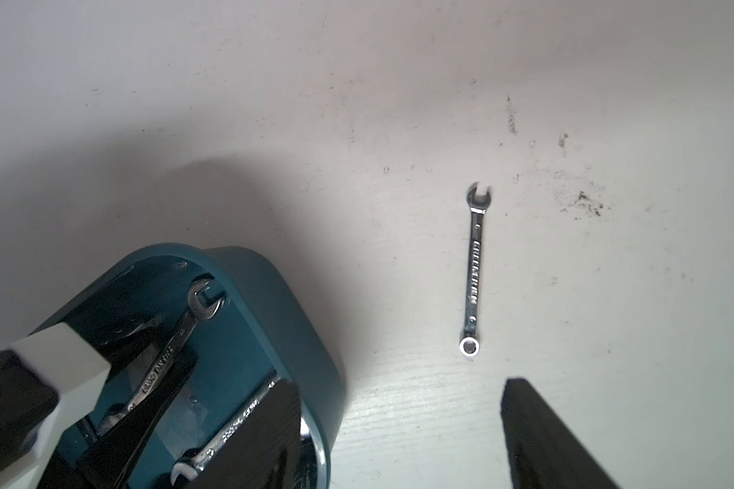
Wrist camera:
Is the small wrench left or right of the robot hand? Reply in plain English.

Relative to the gripper, the small wrench is on the right.

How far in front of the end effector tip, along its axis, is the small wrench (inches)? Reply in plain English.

The remaining forward travel before the fingers are even with the small wrench is 4.5 inches.

